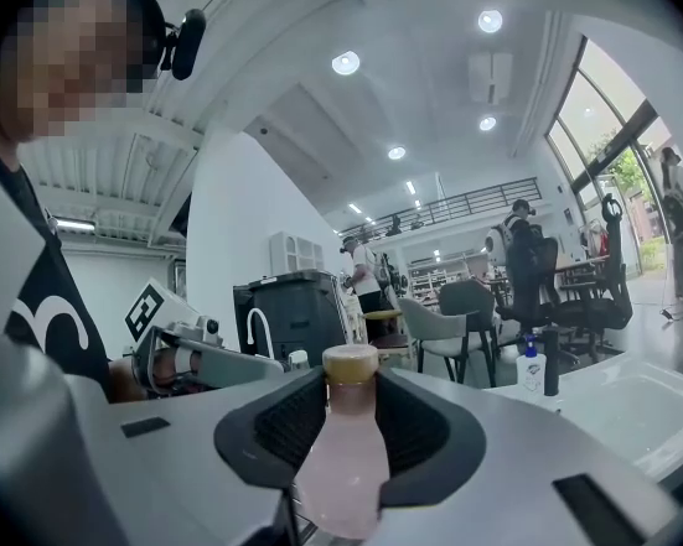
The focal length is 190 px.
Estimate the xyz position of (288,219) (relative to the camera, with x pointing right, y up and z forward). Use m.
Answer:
(-0.925, 0.923, 3.128)

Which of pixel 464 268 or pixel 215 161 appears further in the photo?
pixel 464 268

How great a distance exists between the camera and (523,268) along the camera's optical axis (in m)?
1.146

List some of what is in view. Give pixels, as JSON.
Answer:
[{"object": "bottle", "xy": [345, 457]}]

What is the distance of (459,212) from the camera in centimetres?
513.5

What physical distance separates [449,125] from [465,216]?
2.809 meters

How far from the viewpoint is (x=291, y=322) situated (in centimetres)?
114.5

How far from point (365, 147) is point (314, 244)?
4.331m

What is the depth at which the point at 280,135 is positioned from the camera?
15.512 feet

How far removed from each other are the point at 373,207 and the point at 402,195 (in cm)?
116.6

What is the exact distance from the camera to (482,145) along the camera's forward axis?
4.523 meters

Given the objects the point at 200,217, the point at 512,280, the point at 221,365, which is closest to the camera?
the point at 221,365

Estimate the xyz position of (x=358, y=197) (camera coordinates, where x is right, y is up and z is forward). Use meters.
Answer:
(0.646, 2.881, 6.813)

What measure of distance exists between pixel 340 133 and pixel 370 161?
140.7cm

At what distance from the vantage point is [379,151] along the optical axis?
17.948 ft

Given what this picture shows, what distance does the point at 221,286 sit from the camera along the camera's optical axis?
112.2 cm

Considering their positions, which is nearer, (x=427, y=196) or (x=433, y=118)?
(x=433, y=118)

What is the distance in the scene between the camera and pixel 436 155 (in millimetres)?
5246
